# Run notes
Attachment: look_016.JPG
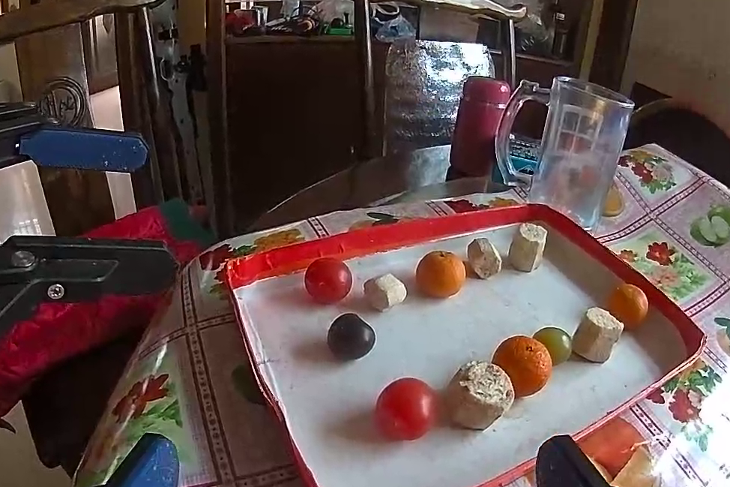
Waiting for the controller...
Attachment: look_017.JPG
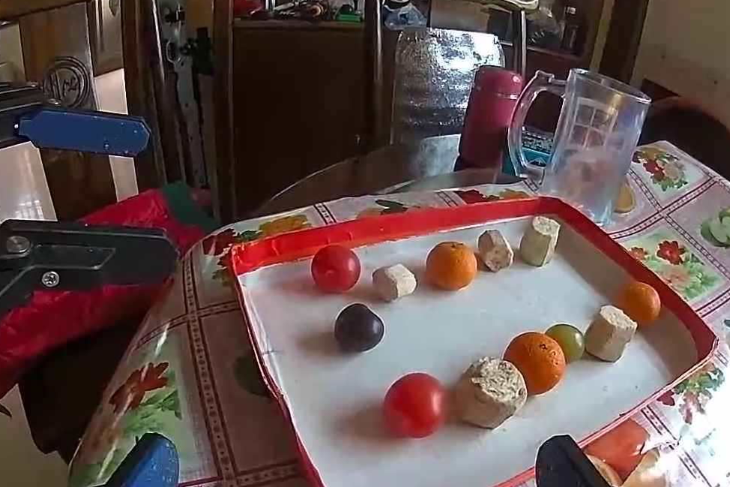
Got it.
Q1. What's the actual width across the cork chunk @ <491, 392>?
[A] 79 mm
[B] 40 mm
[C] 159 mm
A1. [B]

